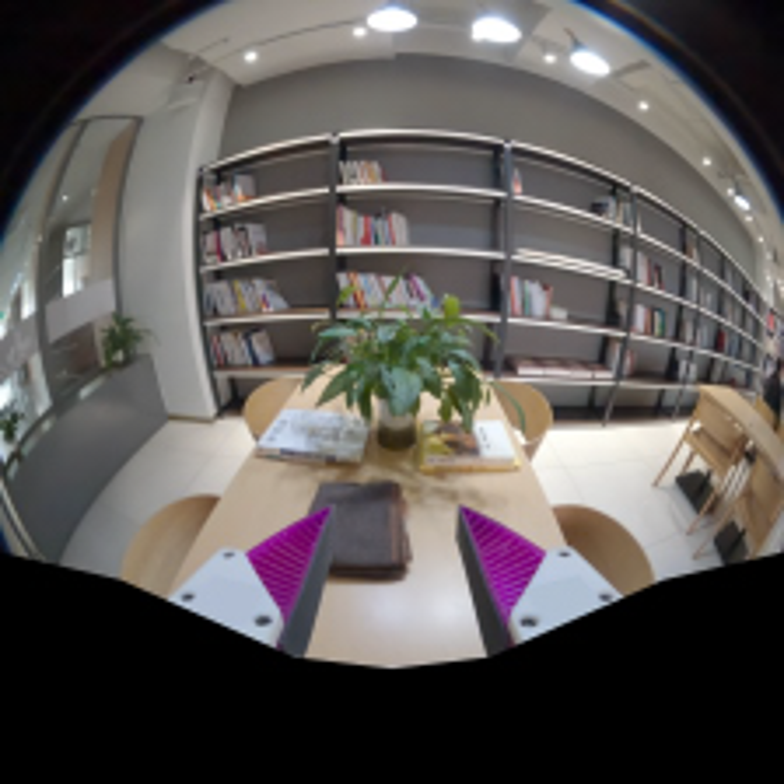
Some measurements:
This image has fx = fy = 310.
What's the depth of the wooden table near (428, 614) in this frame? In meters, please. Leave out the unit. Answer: 0.353
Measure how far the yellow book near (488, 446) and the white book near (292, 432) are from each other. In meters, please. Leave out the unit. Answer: 0.476
